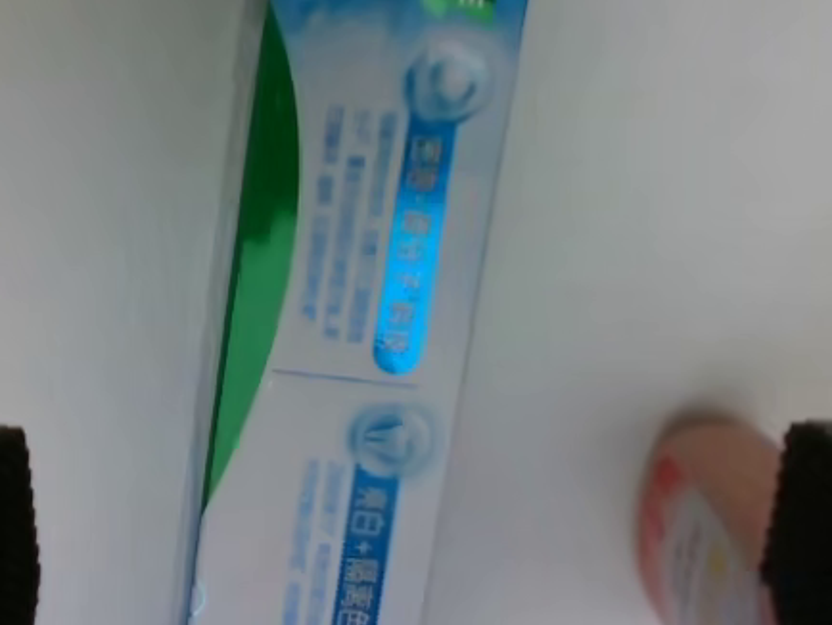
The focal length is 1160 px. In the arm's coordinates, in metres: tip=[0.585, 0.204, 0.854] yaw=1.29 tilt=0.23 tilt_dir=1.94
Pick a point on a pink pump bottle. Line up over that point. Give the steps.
Pink pump bottle: at (698, 518)
Going straight down, the gripper lands at: (298, 219)
Error right in the image ≈ 0.085 m
Error up in the image ≈ -0.073 m
Image right, in the arm's axes = (cos(yaw), sin(yaw)) = (cos(1.29), sin(1.29)) = (0.277, 0.961)
Image up, in the arm's axes = (-sin(yaw), cos(yaw)) = (-0.961, 0.277)
Move = error right × image right + error up × image up = 0.085 × (0.277, 0.961) + (-0.073) × (-0.961, 0.277) = (0.094, 0.061) m
Target = tip + move = (0.585, 0.204) + (0.094, 0.061) = (0.679, 0.265) m
Length of the move = √(0.094² + 0.061²) = 0.112 m
Lined up to begin with (within 0.02 m)? 0.112 ≥ 0.02, so no
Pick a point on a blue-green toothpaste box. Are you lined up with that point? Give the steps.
Blue-green toothpaste box: at (382, 209)
Going straight down, the gripper lands at: (298, 219)
Error right in the image ≈ 0.015 m
Error up in the image ≈ 0.002 m
Image right, in the arm's axes = (cos(yaw), sin(yaw)) = (cos(1.29), sin(1.29)) = (0.277, 0.961)
Image up, in the arm's axes = (-sin(yaw), cos(yaw)) = (-0.961, 0.277)
Move = error right × image right + error up × image up = 0.015 × (0.277, 0.961) + 0.002 × (-0.961, 0.277) = (0.002, 0.015) m
Target = tip + move = (0.585, 0.204) + (0.002, 0.015) = (0.587, 0.219) m
Length of the move = √(0.002² + 0.015²) = 0.015 m
Lined up (within 0.02 m)? 0.015 < 0.02, so yes
